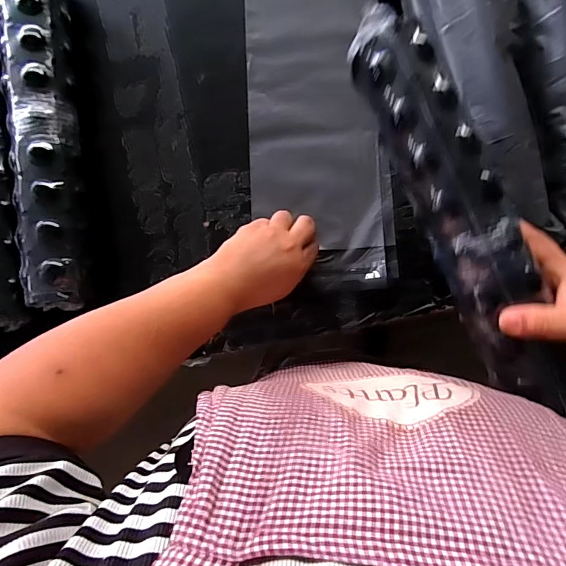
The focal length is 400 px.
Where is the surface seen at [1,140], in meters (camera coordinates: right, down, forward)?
(-0.309, -0.155, 0.446)

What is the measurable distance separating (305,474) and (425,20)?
0.485 metres

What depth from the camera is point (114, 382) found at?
31.4 centimetres

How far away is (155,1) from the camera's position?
51.1cm

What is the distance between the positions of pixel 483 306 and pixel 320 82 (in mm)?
326

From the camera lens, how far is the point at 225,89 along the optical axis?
1.639 feet

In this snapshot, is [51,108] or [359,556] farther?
[51,108]

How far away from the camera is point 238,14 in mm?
506

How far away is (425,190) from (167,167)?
303mm

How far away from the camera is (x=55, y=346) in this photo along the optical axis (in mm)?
294

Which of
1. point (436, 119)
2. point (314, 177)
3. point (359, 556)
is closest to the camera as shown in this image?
point (359, 556)

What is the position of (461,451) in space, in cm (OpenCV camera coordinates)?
(10.5, 10.0, 23.5)

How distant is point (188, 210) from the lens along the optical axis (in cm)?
48.9

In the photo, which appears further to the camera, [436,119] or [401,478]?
[436,119]

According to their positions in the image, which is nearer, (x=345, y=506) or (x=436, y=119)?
(x=345, y=506)

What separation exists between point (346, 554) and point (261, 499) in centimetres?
4.8

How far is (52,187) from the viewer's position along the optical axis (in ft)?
1.438

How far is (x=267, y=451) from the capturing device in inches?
9.05

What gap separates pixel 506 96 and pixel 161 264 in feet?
1.353

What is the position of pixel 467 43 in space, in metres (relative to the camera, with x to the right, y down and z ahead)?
(0.190, -0.245, 0.433)

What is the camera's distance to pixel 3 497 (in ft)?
0.686

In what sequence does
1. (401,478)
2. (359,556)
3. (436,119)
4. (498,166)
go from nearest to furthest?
1. (359,556)
2. (401,478)
3. (436,119)
4. (498,166)

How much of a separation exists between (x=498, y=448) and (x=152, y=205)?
42.6 centimetres
